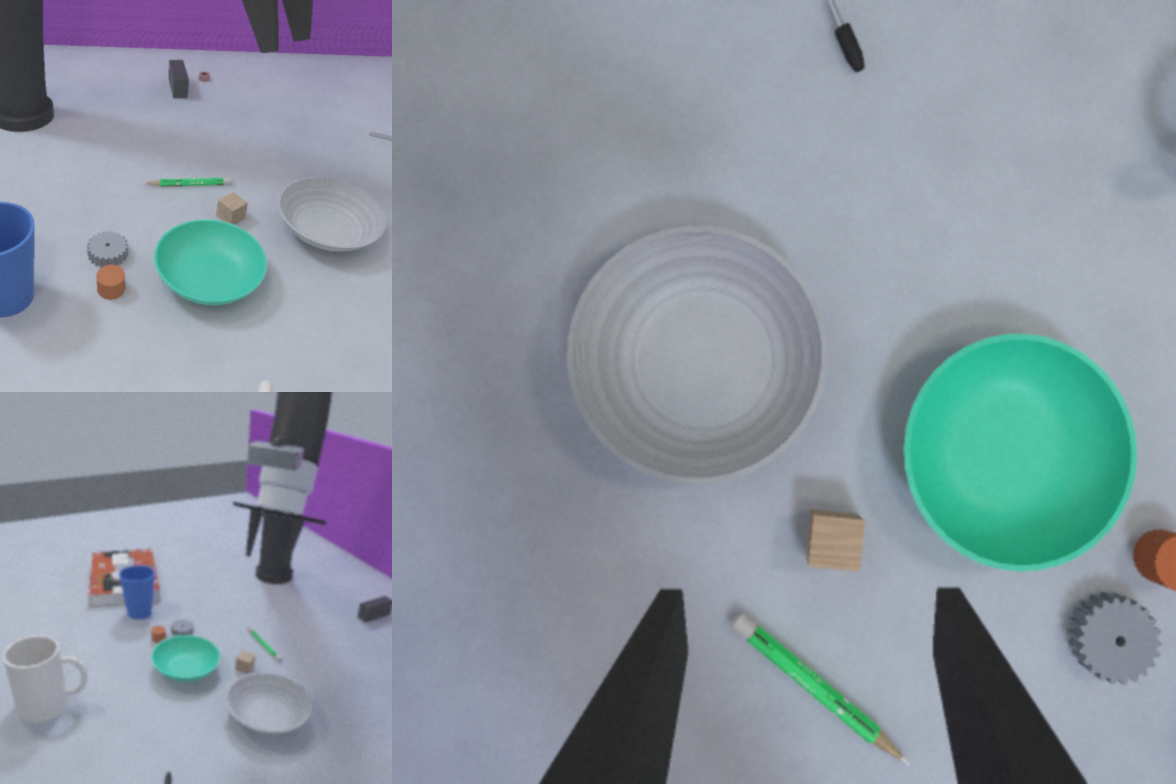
The vector from the pencil @ [814, 683] to the gear @ [1114, 637] has a length of 156 mm.
The distance from the cap @ [1172, 559] to the block @ [835, 539] is 173 mm.
In this image, the depth of the bowl @ [1019, 453] is roughly 361 mm.
